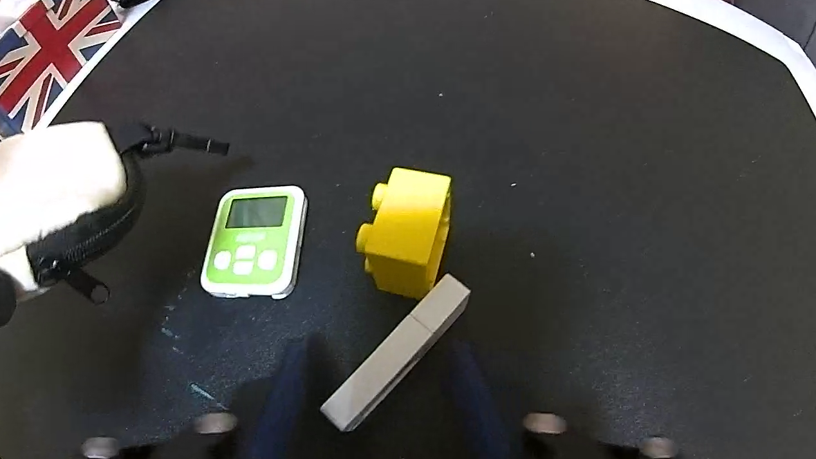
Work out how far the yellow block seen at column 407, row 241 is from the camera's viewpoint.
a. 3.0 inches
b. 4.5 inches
b
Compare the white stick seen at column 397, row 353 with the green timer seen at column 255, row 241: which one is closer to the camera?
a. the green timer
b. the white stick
b
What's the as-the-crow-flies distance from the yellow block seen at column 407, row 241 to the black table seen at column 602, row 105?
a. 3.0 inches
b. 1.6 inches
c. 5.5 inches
c
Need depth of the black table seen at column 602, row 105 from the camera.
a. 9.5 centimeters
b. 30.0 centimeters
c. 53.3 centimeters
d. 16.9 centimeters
d
